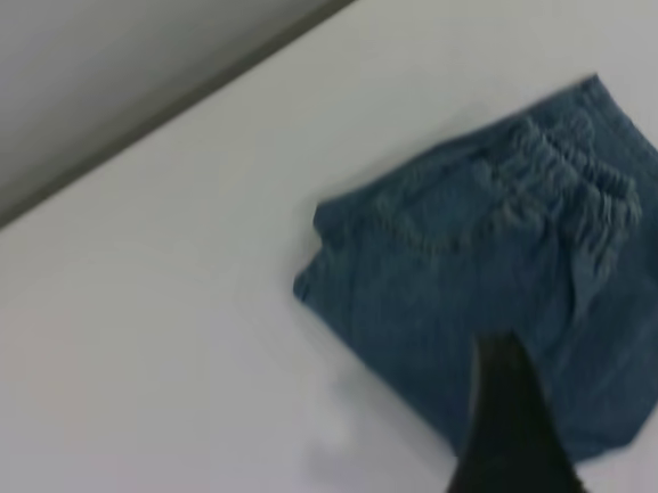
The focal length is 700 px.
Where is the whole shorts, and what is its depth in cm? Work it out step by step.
Location: (543, 226)
Endpoints: (420, 155), (647, 415)
Size in pixels = √((647 − 420)² + (415 − 155)²) = 345 px
Real size ≈ 26.8 cm
Depth = focal length × real size / size in pixels = 700 × 26.8 / 345 = 54.4 cm
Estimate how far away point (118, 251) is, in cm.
57.8
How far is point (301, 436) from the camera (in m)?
0.53
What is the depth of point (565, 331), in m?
0.53
